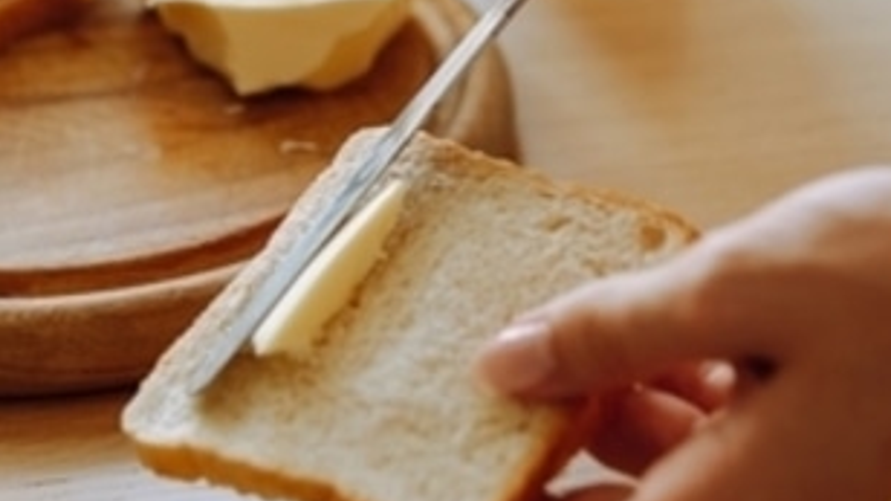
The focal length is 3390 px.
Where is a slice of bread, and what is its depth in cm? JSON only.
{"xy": [406, 357], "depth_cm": 73.9}
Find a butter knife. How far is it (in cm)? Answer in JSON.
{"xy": [444, 79], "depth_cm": 77.9}
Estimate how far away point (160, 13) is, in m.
0.927
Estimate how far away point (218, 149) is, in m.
0.882
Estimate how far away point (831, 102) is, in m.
0.945
